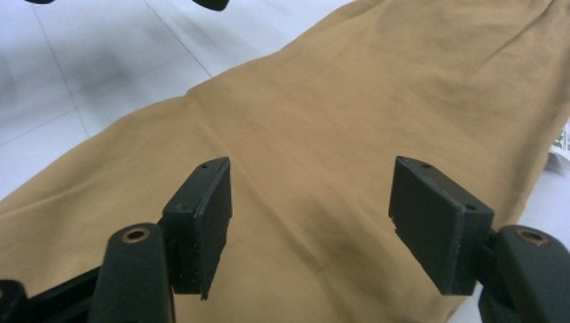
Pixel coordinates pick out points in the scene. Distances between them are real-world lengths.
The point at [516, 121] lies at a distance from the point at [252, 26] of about 0.20 m.
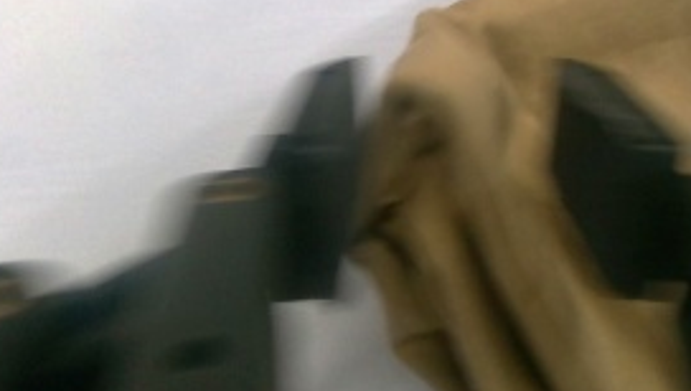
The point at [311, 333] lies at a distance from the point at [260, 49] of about 0.09 m.
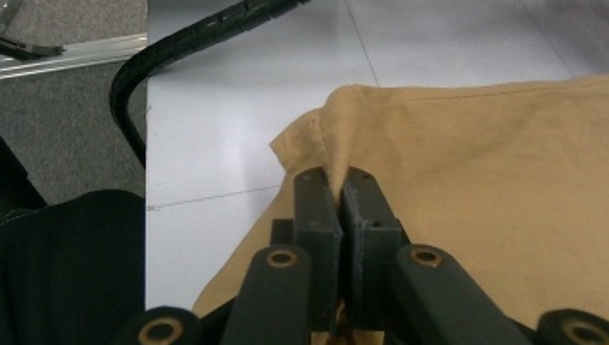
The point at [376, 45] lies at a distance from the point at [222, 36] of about 0.08 m.
